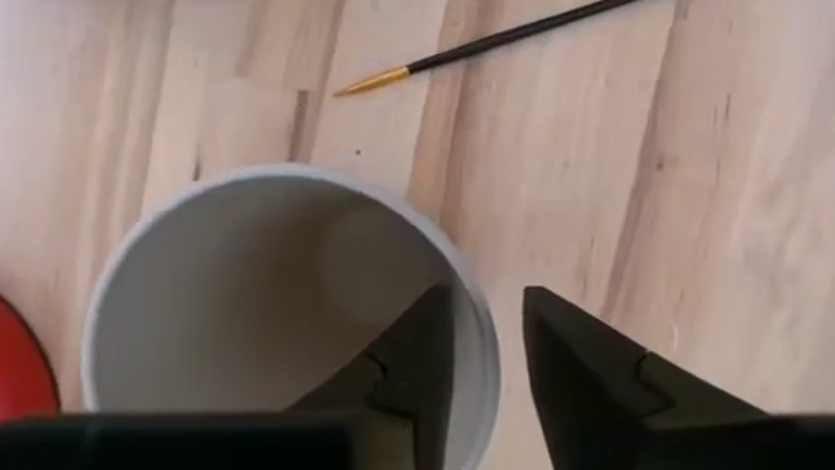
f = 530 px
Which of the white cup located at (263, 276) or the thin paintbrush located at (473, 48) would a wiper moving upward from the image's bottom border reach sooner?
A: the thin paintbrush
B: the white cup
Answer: B
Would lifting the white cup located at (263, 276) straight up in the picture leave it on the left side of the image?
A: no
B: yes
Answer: B
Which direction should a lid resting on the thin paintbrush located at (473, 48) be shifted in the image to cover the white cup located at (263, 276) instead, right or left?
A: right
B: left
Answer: B
